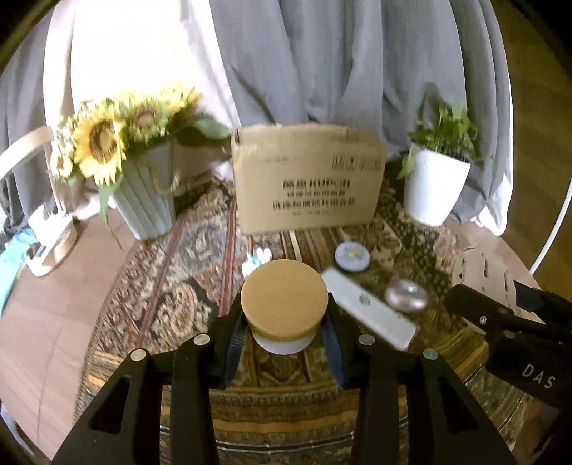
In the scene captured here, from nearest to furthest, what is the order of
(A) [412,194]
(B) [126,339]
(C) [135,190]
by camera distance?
1. (B) [126,339]
2. (C) [135,190]
3. (A) [412,194]

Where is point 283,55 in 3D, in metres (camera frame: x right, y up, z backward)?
(0.001, 0.329, -0.282)

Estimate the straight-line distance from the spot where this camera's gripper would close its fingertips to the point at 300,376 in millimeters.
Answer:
107

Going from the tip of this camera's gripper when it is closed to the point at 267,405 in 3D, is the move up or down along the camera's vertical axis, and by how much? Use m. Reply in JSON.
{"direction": "down", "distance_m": 0.112}

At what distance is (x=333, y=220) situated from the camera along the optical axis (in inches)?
13.83

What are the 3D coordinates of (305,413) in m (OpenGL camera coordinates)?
(0.020, -0.152, -0.151)

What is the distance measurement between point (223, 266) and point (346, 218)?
208mm

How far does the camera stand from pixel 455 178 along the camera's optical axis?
29.7cm

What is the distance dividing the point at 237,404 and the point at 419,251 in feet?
1.127

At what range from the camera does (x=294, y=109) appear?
0.369 m

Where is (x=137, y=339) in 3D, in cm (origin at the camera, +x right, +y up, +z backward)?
(-17.0, -11.4, -19.7)

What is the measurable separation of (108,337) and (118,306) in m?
0.049

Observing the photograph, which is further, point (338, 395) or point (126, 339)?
point (126, 339)

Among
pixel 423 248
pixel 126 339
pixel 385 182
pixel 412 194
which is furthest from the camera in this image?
pixel 385 182

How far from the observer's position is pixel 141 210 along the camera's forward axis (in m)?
0.302

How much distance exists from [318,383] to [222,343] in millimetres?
150

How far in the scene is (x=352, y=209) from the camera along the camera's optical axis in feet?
1.125

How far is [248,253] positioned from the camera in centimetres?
31.8

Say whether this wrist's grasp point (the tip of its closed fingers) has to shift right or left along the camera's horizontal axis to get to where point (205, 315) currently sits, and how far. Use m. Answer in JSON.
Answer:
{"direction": "left", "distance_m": 0.090}

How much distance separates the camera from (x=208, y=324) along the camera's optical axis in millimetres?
225

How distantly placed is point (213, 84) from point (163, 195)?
0.795 feet

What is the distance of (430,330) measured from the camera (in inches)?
8.11

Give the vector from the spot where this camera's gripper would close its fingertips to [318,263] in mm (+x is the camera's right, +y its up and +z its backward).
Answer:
(49, 6, -171)

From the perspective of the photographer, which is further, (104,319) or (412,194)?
(412,194)

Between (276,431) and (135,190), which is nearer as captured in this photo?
(276,431)

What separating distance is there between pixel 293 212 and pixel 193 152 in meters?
0.271

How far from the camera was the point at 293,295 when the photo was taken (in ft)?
0.297
